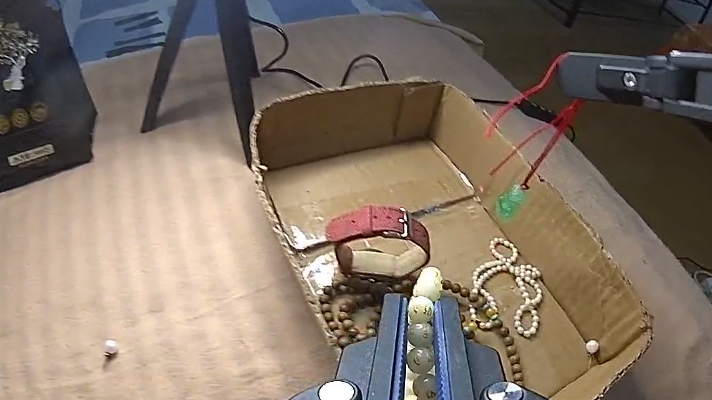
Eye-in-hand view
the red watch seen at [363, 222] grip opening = 5.9 centimeters
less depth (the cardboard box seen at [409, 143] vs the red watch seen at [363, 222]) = The red watch
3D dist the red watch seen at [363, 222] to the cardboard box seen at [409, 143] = 15.0 centimeters
